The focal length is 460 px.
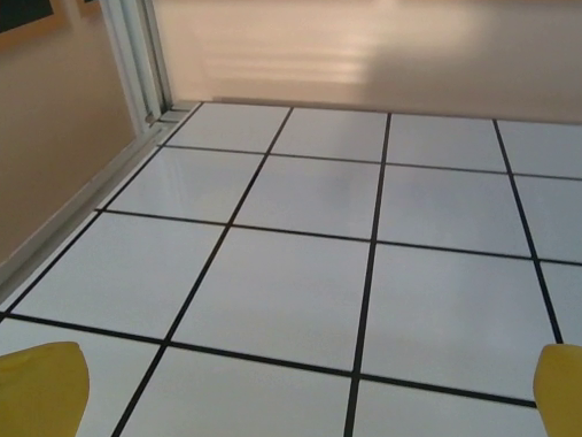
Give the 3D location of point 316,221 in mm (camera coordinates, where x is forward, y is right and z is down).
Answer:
(321, 18, 2)

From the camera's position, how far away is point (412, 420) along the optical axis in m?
0.20

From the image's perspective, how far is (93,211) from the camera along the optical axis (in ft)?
1.13

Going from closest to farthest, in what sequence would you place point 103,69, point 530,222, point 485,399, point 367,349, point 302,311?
point 485,399, point 367,349, point 302,311, point 530,222, point 103,69

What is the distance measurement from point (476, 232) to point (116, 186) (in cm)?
27.9

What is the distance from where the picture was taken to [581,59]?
0.41 metres

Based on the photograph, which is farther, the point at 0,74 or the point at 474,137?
the point at 474,137

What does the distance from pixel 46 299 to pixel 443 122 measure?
361mm

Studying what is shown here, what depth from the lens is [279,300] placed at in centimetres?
26.4

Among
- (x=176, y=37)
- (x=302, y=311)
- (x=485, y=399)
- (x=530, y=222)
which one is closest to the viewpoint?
(x=485, y=399)

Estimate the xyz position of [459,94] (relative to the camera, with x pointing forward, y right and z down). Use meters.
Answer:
(0.454, 0.173, -0.126)

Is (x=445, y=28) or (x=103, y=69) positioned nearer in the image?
(x=445, y=28)

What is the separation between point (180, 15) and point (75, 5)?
0.345 ft

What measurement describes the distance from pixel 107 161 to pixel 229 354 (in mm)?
306

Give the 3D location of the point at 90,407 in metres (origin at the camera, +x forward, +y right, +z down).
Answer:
(0.217, -0.094, 0.088)

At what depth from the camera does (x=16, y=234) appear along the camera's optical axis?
362 millimetres

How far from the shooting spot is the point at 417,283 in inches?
10.57

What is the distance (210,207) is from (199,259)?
2.24 inches

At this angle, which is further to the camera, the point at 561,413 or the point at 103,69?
the point at 103,69

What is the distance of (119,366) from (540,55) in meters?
0.43

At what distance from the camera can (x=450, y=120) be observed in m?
0.43

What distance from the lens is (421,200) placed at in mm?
333

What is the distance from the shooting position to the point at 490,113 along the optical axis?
17.94 inches
